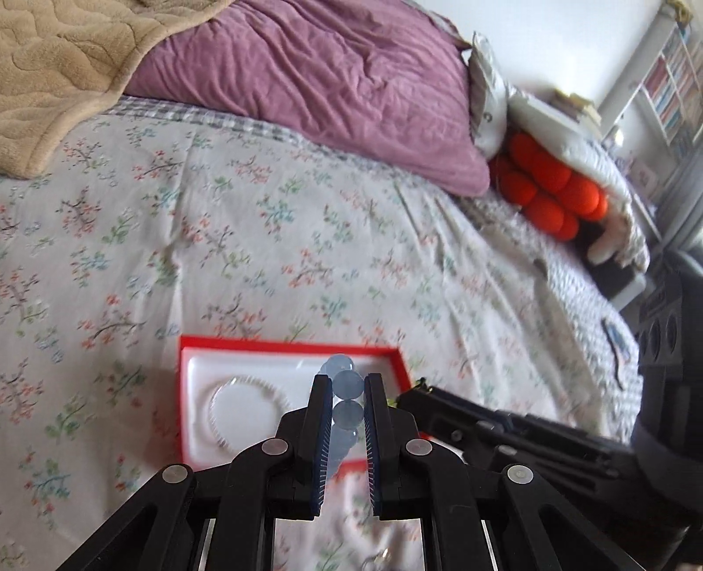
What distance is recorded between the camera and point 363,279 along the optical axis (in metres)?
0.39

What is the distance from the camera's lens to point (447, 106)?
0.63 meters

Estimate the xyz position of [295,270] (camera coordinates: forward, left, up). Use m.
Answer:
(0.345, 0.062, 0.027)

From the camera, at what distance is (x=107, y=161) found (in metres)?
0.27

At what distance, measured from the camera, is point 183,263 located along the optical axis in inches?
11.15

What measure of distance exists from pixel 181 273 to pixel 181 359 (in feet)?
0.40

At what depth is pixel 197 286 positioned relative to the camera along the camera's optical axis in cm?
27.8

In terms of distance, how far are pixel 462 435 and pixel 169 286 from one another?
0.862ft

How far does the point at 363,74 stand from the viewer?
526mm

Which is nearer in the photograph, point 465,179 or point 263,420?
point 263,420

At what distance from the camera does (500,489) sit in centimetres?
6.2

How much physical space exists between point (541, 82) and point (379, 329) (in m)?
1.39

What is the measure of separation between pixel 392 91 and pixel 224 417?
0.64 meters

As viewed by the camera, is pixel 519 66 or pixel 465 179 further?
pixel 519 66

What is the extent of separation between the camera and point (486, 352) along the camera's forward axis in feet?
1.32

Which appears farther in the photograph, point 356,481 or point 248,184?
point 248,184

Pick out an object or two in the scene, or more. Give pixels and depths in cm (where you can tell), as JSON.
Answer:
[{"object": "orange cushion", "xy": [549, 189], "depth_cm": 71.9}, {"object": "white pearl bracelet", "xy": [246, 413]}, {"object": "pale blue bead bracelet", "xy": [347, 387]}]

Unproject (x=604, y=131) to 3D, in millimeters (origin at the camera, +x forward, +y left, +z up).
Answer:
(955, -1115, 724)
